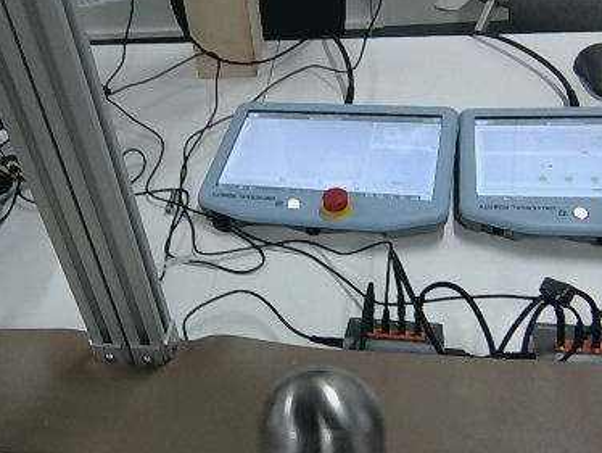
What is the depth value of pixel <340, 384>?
roughly 0.122 m

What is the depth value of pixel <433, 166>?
roughly 0.896 m

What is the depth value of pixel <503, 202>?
roughly 0.845 m

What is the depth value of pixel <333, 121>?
roughly 0.984 m

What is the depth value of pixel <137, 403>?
roughly 0.592 m

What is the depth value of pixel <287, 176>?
roughly 0.910 m

